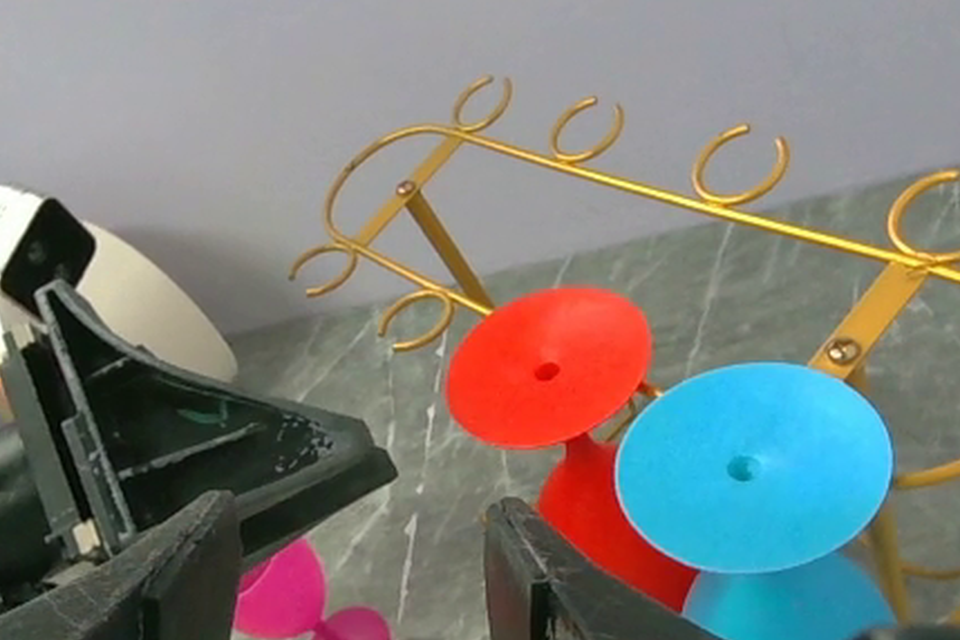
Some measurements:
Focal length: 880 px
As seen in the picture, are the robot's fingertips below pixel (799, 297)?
yes
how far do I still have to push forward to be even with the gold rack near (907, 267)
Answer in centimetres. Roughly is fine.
13 centimeters
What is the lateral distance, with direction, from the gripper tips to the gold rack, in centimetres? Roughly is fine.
right: 16 centimeters
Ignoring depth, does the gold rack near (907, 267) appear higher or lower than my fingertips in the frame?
higher
